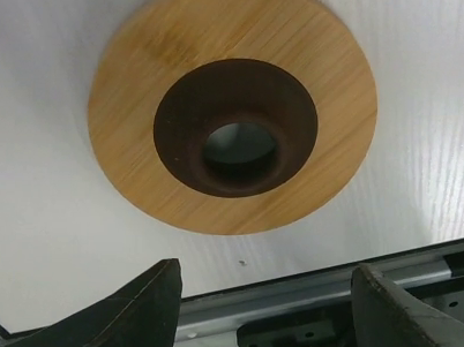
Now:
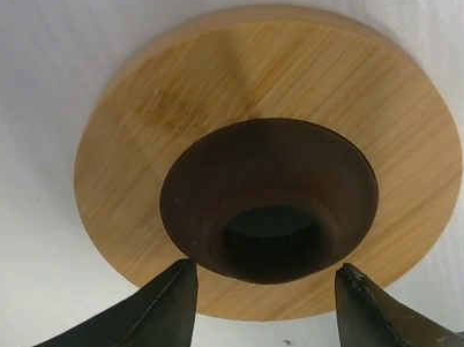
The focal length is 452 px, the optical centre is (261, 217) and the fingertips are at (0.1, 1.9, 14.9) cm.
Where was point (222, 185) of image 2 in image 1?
[205, 106]
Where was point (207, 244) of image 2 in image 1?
[187, 160]
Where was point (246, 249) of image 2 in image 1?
[218, 165]
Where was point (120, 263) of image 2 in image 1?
[117, 175]
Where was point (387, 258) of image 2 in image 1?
[323, 178]
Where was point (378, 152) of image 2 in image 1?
[317, 90]
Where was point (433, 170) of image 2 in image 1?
[356, 107]
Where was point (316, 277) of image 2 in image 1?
[271, 193]
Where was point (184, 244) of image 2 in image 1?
[169, 161]
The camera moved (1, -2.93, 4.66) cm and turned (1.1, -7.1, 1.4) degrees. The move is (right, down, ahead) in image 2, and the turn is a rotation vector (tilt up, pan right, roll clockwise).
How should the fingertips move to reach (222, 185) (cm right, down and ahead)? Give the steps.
In image 1: (205, 106)
Lens distortion: small
With the camera's turn undone = (205, 106) rotated by (-1.1, 7.1, -1.4) degrees = (259, 117)
Disparity in y = 117 - 185 = -68 px
Pixels from centre = 117 - 217 = -100 px
Depth = (focal length × move down - pixels from centre × move ahead) / disparity = (452 × (-2.93) - (-100) × 4.66) / (-68) = (-1324.36 - (-466)) / (-68) = -858.36 / (-68) = 12.6 cm
Right of the camera = (x - centre x) × depth / focal length = (222 - 261) × 12.6 / 452 = -1.1 cm
Down from the camera = (y - centre y) × depth / focal length = (185 - 217) × 12.6 / 452 = -0.9 cm
Offset = (right, down, depth) - fingertips = (-1.1, -0.9, 12.6) - (0.1, 1.9, 14.9) = (-1.2, -2.8, -2.3) cm
Between the fingers? no
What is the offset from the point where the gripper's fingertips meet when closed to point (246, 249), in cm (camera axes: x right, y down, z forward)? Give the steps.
In image 1: (218, 165)
Lens distortion: small
With the camera's turn undone = (218, 165) rotated by (-1.1, 7.1, -1.4) degrees = (273, 174)
Disparity in y = 174 - 249 = -75 px
Pixels from centre = 174 - 217 = -43 px
Depth = (focal length × move down - pixels from centre × move ahead) / disparity = (452 × (-2.93) - (-43) × 4.66) / (-75) = (-1324.36 - (-200.38)) / (-75) = -1123.98 / (-75) = 15.0 cm
Right of the camera = (x - centre x) × depth / focal length = (246 - 261) × 15.0 / 452 = -0.5 cm
Down from the camera = (y - centre y) × depth / focal length = (249 - 217) × 15.0 / 452 = 1.1 cm
Offset = (right, down, depth) - fingertips = (-0.5, 1.1, 15.0) - (0.1, 1.9, 14.9) = (-0.6, -0.8, 0.1) cm
Between the fingers? maybe
